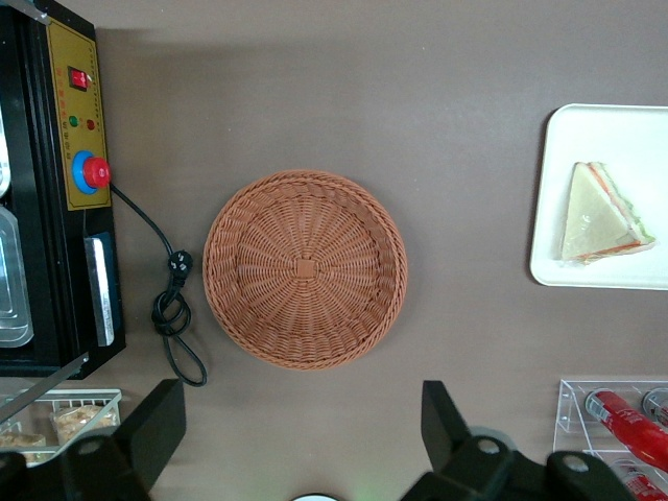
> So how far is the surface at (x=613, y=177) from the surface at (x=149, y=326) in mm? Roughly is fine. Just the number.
750
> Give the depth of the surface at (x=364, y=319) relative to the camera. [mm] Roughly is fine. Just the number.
615
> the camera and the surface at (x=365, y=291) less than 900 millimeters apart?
yes
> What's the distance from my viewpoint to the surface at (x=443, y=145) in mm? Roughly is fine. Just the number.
591
